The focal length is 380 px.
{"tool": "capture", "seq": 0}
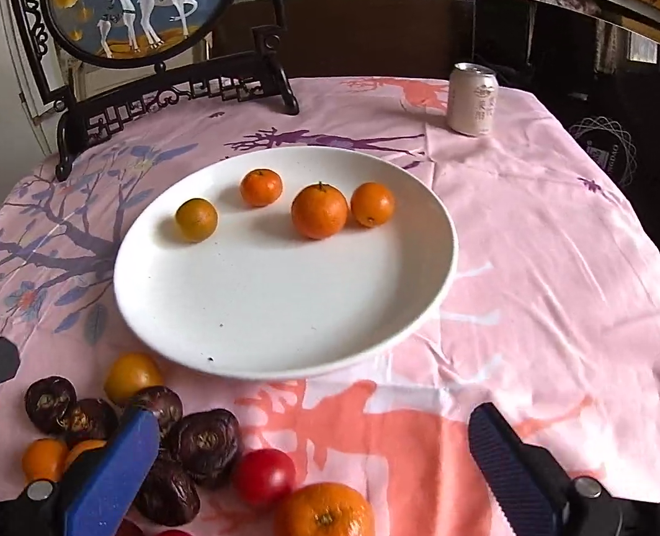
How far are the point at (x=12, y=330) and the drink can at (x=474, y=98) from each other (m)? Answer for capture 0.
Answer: 0.569
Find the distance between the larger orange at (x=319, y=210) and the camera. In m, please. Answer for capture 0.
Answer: 0.286
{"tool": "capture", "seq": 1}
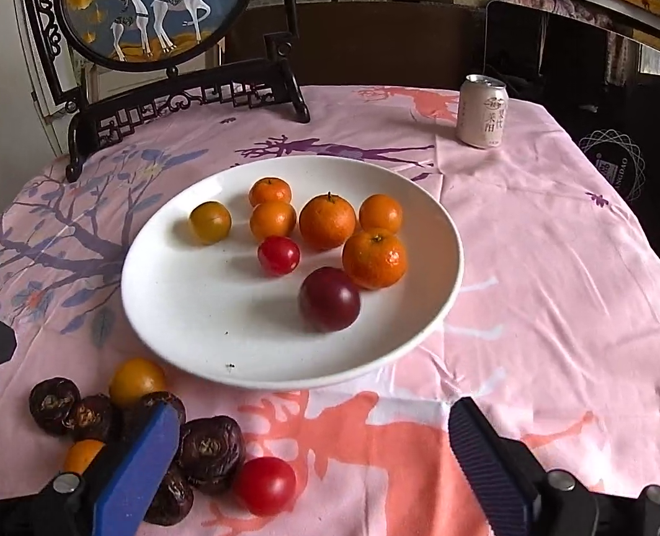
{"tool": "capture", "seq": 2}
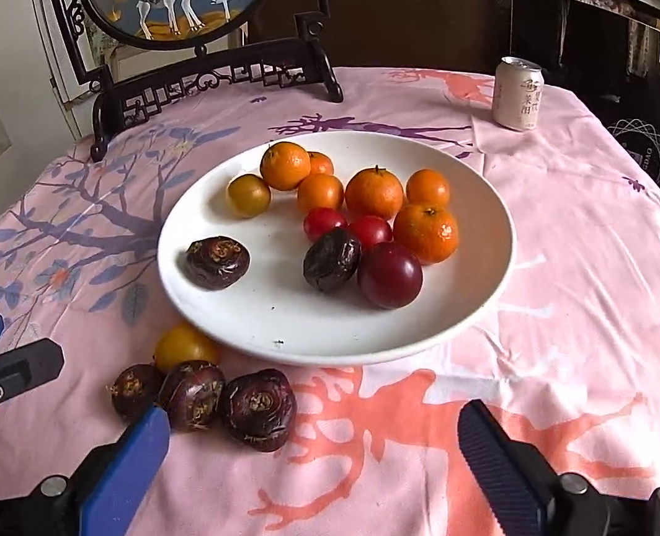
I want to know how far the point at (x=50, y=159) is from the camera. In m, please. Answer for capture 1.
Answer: 1.210
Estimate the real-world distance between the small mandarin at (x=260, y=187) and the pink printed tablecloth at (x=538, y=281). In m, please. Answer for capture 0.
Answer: 0.244
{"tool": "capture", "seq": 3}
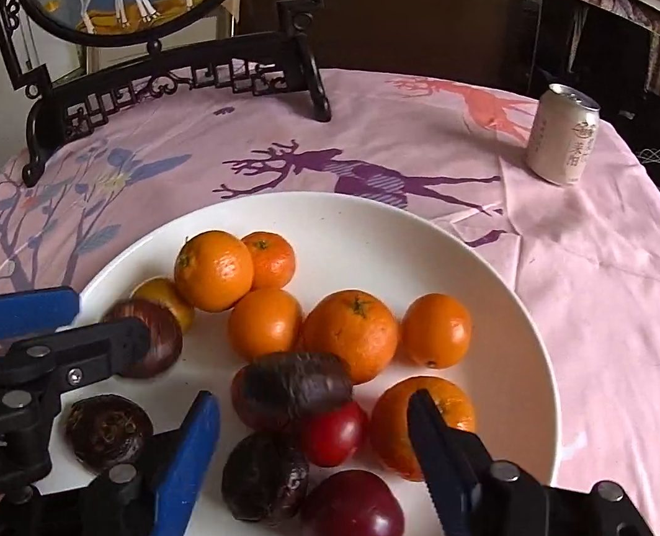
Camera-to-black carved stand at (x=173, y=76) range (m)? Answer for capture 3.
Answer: 0.400
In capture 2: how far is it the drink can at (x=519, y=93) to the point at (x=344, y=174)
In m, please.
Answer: 0.265
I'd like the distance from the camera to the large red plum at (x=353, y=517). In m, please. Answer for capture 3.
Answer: 0.109
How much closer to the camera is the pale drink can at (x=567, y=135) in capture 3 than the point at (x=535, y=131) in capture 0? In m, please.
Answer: 0.181
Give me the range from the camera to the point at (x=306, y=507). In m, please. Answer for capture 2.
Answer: 0.159
